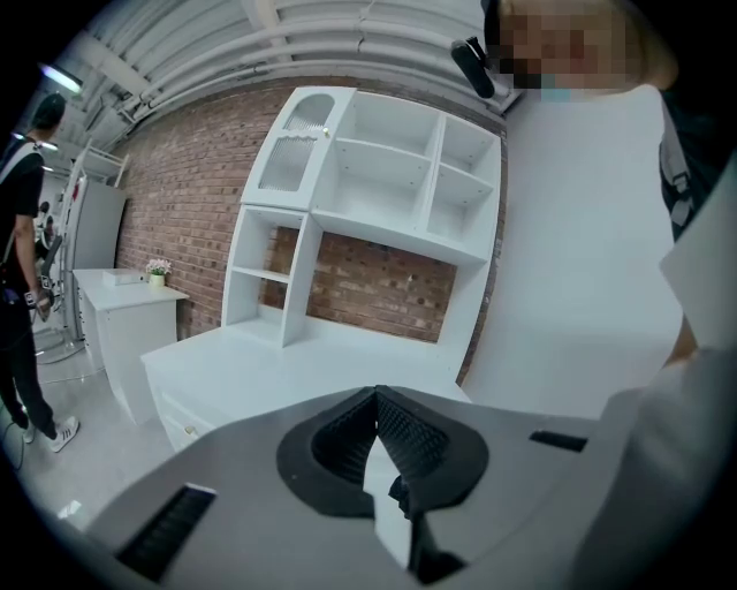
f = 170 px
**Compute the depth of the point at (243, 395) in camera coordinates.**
319 mm.

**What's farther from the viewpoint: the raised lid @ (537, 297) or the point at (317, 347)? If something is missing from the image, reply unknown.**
unknown

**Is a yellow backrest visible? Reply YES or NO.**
NO.

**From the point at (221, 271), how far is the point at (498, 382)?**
1678 mm.

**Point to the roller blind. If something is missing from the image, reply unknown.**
unknown

